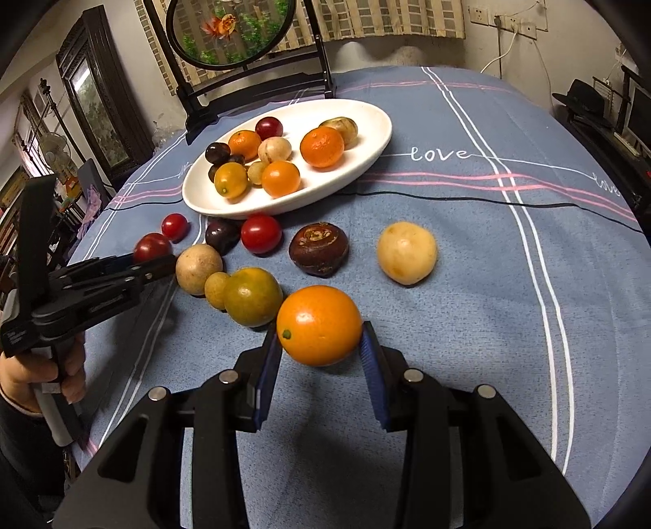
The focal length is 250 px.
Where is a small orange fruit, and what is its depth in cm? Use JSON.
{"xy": [281, 177], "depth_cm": 20.7}
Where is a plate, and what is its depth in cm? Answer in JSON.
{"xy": [299, 118], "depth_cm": 33.1}
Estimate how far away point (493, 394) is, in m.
0.06
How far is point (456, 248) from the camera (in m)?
0.16
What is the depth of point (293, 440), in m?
0.11
